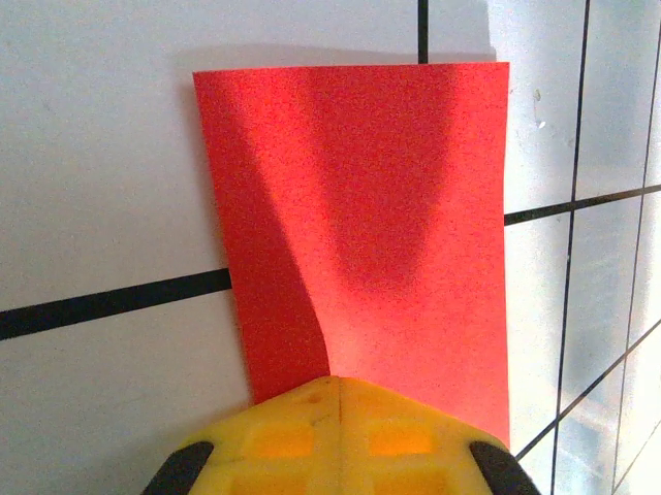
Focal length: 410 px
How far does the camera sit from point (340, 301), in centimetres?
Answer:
Maybe 9.1 cm.
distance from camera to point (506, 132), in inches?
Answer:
About 5.1 in.
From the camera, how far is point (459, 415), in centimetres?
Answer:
About 13.1 cm from the camera.
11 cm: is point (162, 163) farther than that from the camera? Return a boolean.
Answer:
False
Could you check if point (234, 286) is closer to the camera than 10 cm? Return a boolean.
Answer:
True
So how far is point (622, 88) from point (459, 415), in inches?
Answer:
The distance is about 6.7 in.
